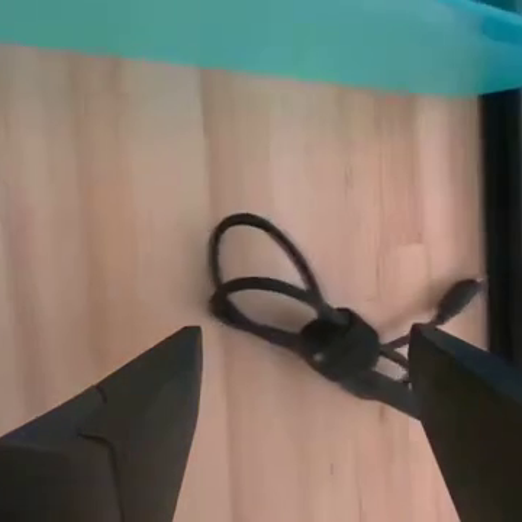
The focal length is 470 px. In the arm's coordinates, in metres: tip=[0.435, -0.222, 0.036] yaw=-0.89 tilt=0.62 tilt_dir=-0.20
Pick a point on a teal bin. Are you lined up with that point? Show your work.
Teal bin: pixel (409, 45)
Going straight down, the gripper lands at: (233, 324)
Error right in the picture ≈ 0.032 m
Error up in the picture ≈ 0.077 m
Picture right, in the arm's axes = (cos(yaw), sin(yaw)) = (cos(-0.89), sin(-0.89)) = (0.629, -0.777)
Picture up, in the arm's axes = (-sin(yaw), cos(yaw)) = (0.777, 0.629)
Move = error right × picture right + error up × picture up = 0.032 × (0.629, -0.777) + 0.077 × (0.777, 0.629) = (0.080, 0.024) m
New position = tip + move = (0.435, -0.222) + (0.080, 0.024) = (0.515, -0.198) m
Distance to move = √(0.080² + 0.024²) = 0.084 m
Lined up (within 0.02 m)? 0.084 ≥ 0.02, so no
